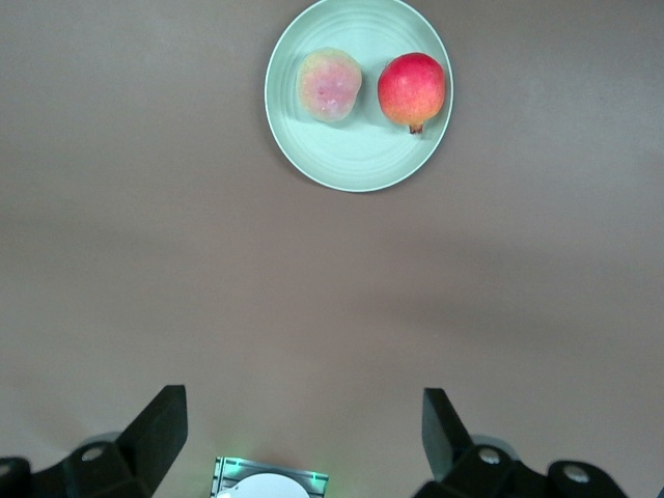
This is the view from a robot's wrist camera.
- Is the spot at pixel [261, 404] or is the spot at pixel [461, 141] the farther one from the camera?
- the spot at pixel [261, 404]
- Can you tell if the spot at pixel [473, 85] is more than 30 centimetres away from the camera? (Y/N)
- Y
- closest to cam between the spot at pixel [374, 67] and the spot at pixel [519, 277]?
- the spot at pixel [374, 67]
- Estimate the distance from the camera to the spot at pixel [615, 355]. A rough figure will do. Spell it out.
- sixty centimetres
- How far from the camera would you say the spot at pixel [81, 252] is? A rough figure will do. Spell it out.
- fifty-seven centimetres
